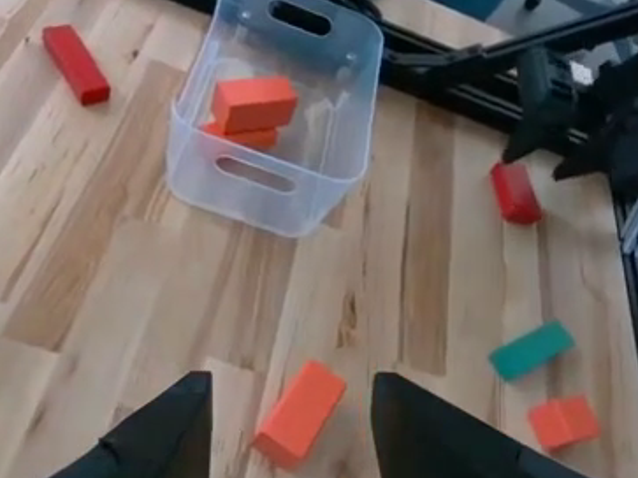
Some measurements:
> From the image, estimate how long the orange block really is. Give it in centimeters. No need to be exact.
7 centimetres
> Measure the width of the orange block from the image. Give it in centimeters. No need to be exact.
3 centimetres
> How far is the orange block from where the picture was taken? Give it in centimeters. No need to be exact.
35 centimetres
